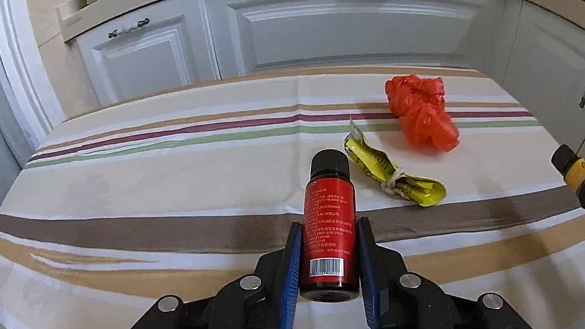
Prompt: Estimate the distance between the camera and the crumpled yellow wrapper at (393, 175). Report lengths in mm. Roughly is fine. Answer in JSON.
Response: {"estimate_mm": 191}

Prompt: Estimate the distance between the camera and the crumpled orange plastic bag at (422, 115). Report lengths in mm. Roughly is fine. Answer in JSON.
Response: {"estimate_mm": 218}

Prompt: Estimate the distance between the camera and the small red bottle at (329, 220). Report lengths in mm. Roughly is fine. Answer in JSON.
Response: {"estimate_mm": 108}

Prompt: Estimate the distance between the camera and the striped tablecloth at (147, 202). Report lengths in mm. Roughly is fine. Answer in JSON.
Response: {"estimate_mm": 192}

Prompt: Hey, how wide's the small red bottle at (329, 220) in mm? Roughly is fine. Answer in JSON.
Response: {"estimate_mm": 22}

